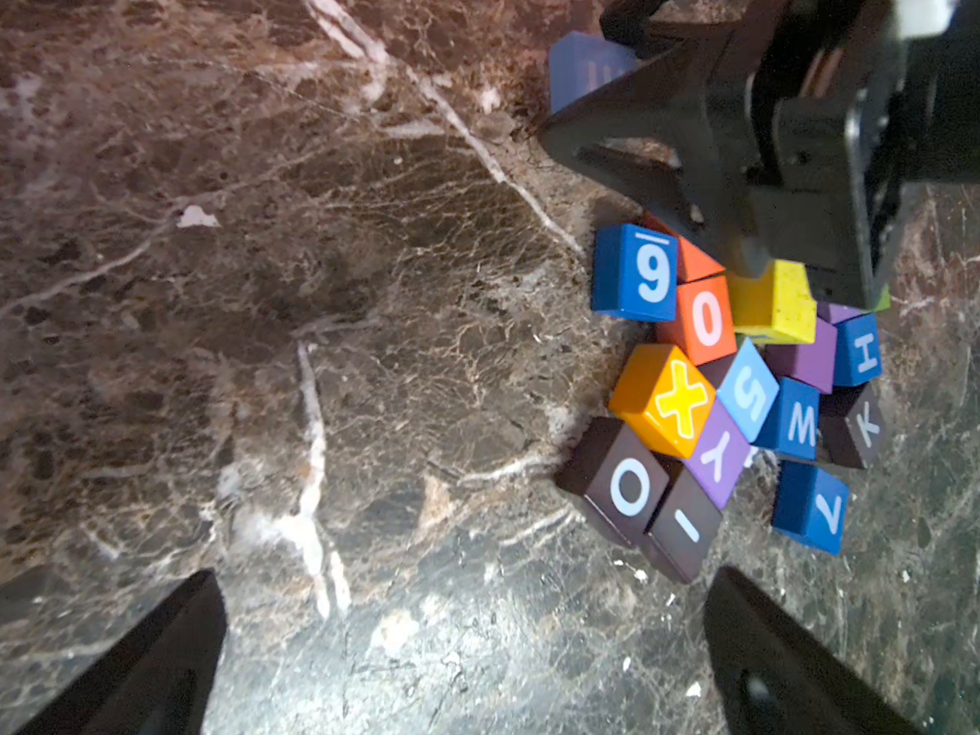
The blue block at pixel (813, 497), left or right of the fingertips, and how much? -> 15.6 cm to the right
how much further does the gripper need to advance to be level with the blue block at pixel (813, 497) -> 10.7 cm
